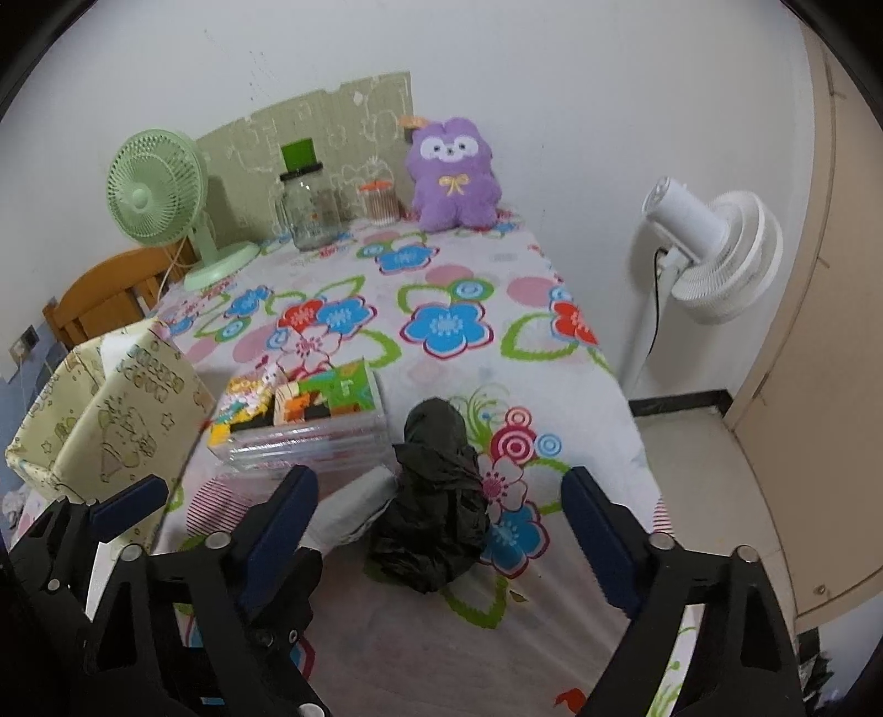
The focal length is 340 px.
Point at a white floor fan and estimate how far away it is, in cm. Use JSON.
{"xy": [712, 249], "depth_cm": 41.6}
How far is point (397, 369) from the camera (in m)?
0.27
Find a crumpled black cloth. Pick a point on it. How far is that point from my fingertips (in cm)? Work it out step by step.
Where the fingertips would meet: at (441, 471), depth ≈ 12.9 cm
Crumpled black cloth: at (436, 513), depth ≈ 14.5 cm
Forward = object depth - fingertip depth = 14.5 - 12.9 = 1.6 cm
Right of the fingertips ≈ -0.2 cm
Down from the fingertips ≈ 2.5 cm
Distance = sqrt(forward^2 + right^2 + down^2) = sqrt(1.6^2 + (-0.2)^2 + 2.5^2) = 3.0 cm
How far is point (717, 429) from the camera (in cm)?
95.8
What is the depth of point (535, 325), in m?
0.29
